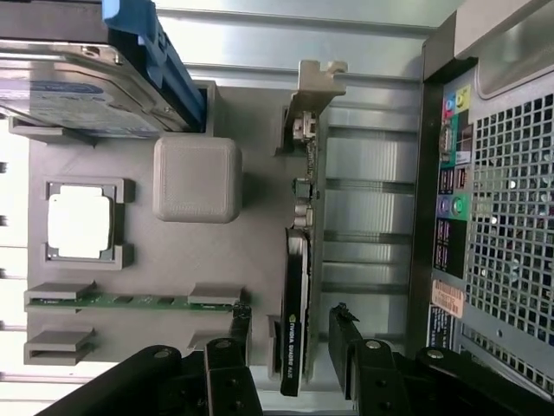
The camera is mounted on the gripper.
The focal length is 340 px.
Query: Relative to the surface at 524,240, how far back does the surface at 353,124 sit? No need to be exact.
Result: Approximately 10 cm.
Query: i need the depth for the surface at 147,44
No need to be exact.
Result: Approximately 11 cm.
Query: Determine whether the surface at 197,23 is positioned at a distance of less than 10 cm from the camera. Return a boolean.
Result: False
Query: Report the depth value at the surface at 23,146. No need to be exact.
Result: Approximately 25 cm.
